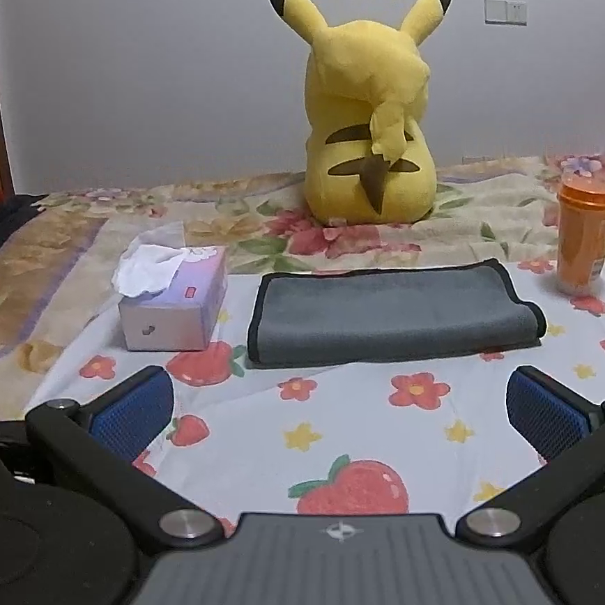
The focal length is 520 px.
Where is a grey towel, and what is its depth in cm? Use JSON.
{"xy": [395, 316], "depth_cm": 54.8}
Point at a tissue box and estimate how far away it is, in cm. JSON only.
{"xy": [175, 299], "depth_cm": 50.3}
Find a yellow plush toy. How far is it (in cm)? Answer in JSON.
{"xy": [371, 118], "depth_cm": 83.1}
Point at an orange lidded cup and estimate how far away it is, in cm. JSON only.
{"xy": [587, 233], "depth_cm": 57.2}
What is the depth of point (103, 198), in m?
1.034
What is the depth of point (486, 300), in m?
0.581
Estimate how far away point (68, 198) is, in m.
1.014
